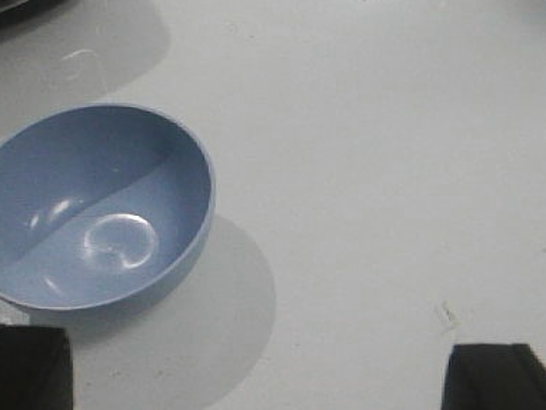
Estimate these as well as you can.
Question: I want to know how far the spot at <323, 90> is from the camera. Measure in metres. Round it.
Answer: 0.48 metres

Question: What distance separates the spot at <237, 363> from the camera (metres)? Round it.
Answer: 0.37 metres

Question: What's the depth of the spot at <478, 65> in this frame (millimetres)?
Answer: 485 millimetres

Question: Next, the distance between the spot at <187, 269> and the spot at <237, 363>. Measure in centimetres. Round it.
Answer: 6 centimetres

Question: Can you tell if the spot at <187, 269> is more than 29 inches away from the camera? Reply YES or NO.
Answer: NO

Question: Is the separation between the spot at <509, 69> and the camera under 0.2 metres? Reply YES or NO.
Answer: NO

